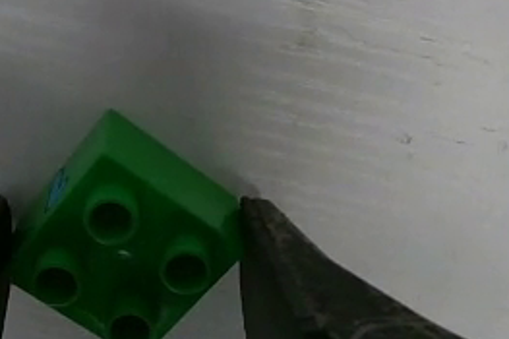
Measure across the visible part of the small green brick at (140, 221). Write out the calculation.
True size: about 3.5 cm
Edge pixels: (72, 319), (184, 161)
Apparent size = sqrt((184 - 72)^2 + (319 - 161)^2) = 194 px
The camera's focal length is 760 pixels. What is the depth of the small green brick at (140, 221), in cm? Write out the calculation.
Depth = focal length * true size / apparent size = 760 * 3.5 / 194 = 13.7 cm
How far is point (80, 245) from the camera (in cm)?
13.2
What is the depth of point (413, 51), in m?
0.137
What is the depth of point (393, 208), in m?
0.149
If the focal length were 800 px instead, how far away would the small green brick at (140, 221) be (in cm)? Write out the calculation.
Depth = focal length * true size / apparent size = 800 * 3.5 / 194 = 14.4 cm
